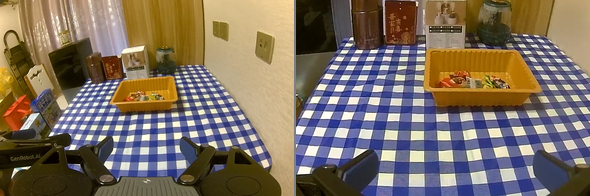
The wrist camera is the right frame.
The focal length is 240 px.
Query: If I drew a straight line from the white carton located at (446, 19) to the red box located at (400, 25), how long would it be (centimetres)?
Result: 16.3
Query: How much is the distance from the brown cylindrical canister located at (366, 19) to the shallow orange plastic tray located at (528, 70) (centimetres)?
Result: 54.4
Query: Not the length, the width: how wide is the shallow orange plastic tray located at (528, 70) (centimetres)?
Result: 27.8
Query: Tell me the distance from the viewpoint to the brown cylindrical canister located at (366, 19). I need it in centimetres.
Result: 73.2
